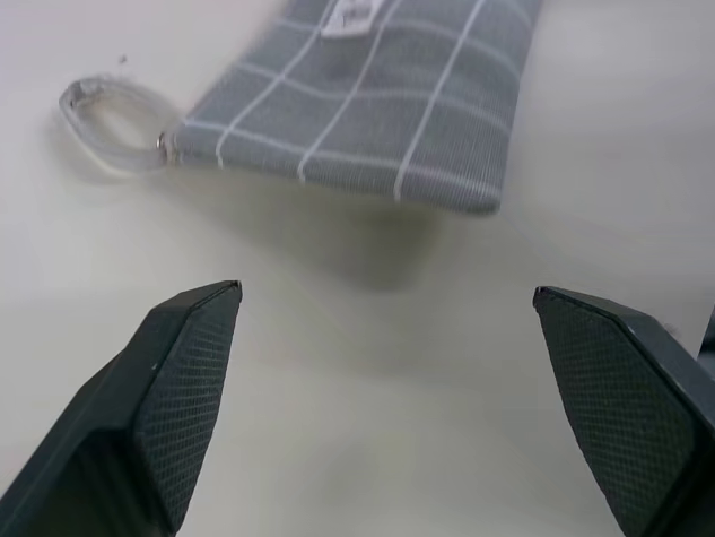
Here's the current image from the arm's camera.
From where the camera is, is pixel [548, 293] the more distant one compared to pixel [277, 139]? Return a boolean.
false
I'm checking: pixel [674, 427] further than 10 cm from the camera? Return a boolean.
false
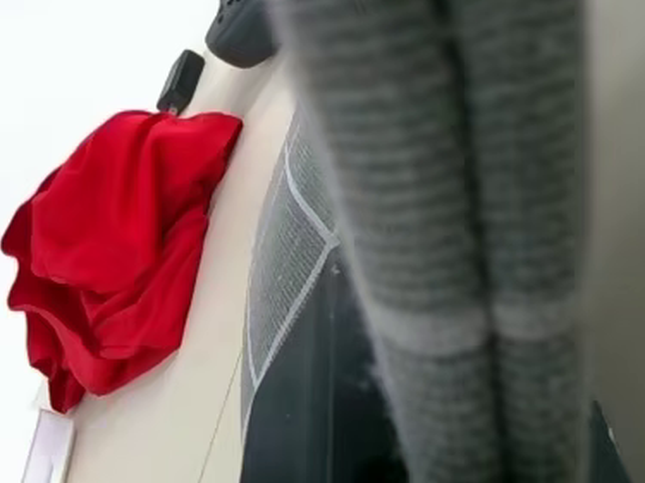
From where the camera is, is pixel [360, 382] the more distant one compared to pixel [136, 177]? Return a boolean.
false
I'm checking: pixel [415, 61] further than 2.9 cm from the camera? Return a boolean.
true
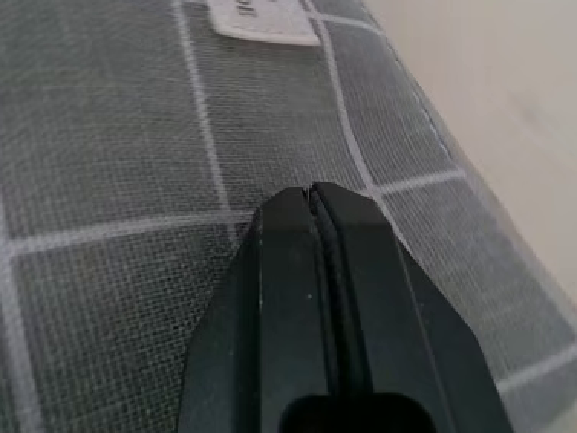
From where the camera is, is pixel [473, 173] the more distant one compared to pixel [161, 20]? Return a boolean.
true
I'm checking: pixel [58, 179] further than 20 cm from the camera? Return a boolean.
false
